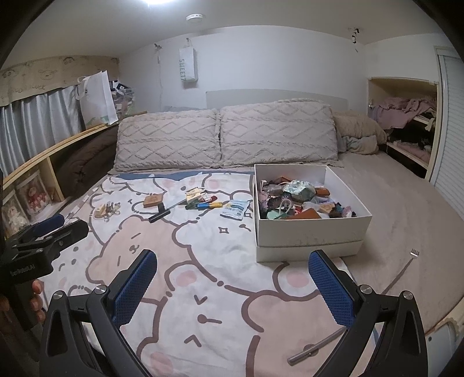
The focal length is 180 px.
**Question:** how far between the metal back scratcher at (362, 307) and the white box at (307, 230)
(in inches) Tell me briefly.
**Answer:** ~11.6 in

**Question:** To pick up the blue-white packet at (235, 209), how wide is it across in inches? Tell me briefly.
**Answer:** I'd put it at 2.7 in.

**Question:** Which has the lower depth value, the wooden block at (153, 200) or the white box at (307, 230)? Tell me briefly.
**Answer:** The white box is closer to the camera.

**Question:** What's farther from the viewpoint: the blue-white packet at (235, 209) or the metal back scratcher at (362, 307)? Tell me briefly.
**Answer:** The blue-white packet, it's more distant.

